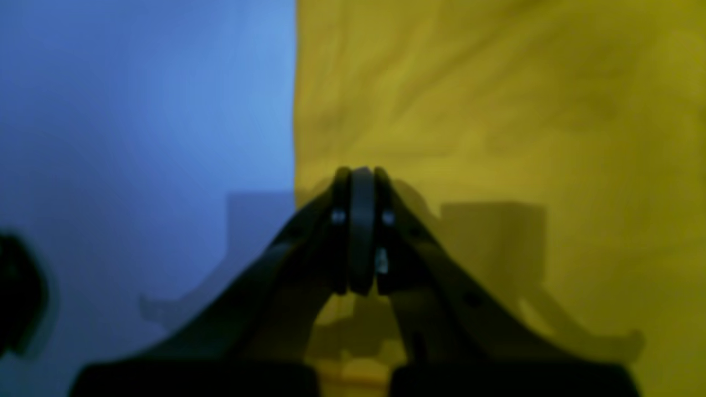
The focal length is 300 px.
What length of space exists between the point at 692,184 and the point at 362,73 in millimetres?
143

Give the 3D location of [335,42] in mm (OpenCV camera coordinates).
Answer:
(-8, -74, 143)

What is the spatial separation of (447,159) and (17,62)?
0.27 m

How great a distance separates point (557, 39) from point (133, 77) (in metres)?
0.22

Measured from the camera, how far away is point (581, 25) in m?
0.12

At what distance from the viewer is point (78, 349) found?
0.688ft

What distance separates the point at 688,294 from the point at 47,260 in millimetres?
357

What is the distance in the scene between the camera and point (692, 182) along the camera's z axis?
11.4 centimetres

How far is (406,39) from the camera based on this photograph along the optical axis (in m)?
0.13

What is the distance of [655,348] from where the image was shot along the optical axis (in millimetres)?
125

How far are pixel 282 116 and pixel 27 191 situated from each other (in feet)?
0.62

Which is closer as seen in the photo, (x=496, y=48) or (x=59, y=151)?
(x=496, y=48)

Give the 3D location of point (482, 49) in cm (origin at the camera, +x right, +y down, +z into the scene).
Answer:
(5.5, -6.4, 12.7)

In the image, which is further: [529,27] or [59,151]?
[59,151]

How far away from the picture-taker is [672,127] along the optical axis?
4.49 inches

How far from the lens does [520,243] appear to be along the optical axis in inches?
5.30

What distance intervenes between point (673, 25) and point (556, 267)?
0.10m

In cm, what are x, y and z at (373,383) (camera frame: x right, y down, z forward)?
(1.1, 9.9, 15.9)

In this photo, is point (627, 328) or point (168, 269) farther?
point (168, 269)

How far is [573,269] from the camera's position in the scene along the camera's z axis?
13.0 centimetres

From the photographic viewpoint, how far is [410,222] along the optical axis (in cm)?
9.1
